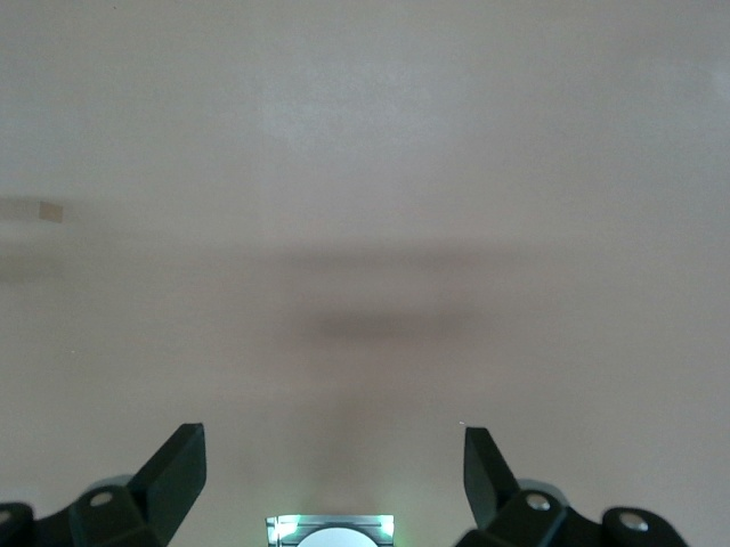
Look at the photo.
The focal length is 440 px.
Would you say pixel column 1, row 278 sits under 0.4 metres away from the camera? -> no
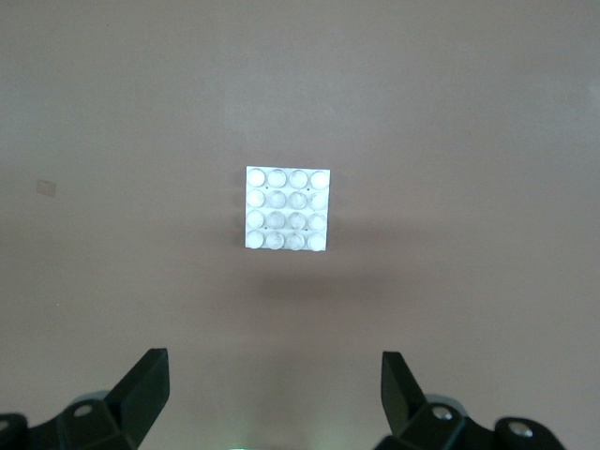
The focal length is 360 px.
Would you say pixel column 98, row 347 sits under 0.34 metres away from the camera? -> no
